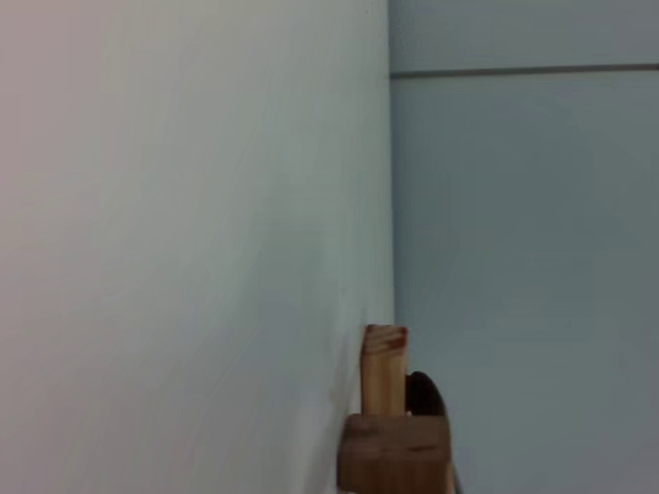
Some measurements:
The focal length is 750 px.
Input: Looking at this photo, what's the depth of the spot at 437,288? Answer in a sentence.
Output: It's 50.6 cm away.
Input: Find the depth of the spot at 419,188. Tell me briefly.
Output: Maybe 48.4 cm.
Input: Estimate how far from the lens the spot at 518,392 is. Answer in a sentence.
Output: It's roughly 52.2 cm from the lens.
Input: Guess how far the spot at 624,359 is from the lens. Tell me briefly.
Output: Roughly 50.1 cm from the viewpoint.
Input: Estimate the camera's range to the spot at 584,310. Tell me briefly.
Output: 49.3 cm from the camera.
Input: Please report the distance between the lens and the spot at 422,412. Answer in a sentence.
Output: That's 25.7 cm.
Input: How far does the camera sit from the spot at 603,195? Tell me briefly.
Output: 46.6 cm.
